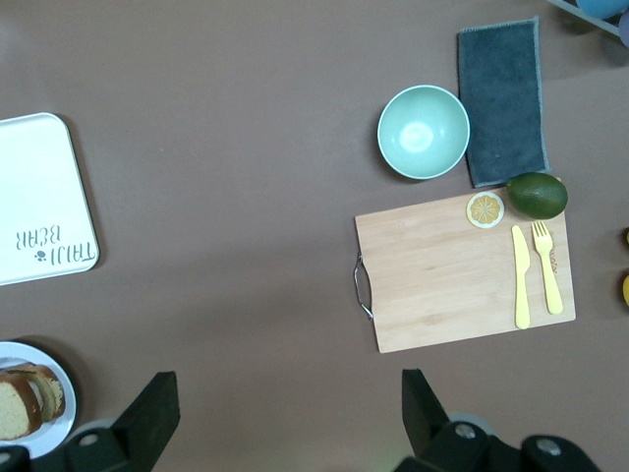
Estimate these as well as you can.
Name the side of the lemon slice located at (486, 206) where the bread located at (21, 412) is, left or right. left
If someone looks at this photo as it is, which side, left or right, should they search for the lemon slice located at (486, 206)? right
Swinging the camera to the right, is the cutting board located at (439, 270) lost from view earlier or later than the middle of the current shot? later
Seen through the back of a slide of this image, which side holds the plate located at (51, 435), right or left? right
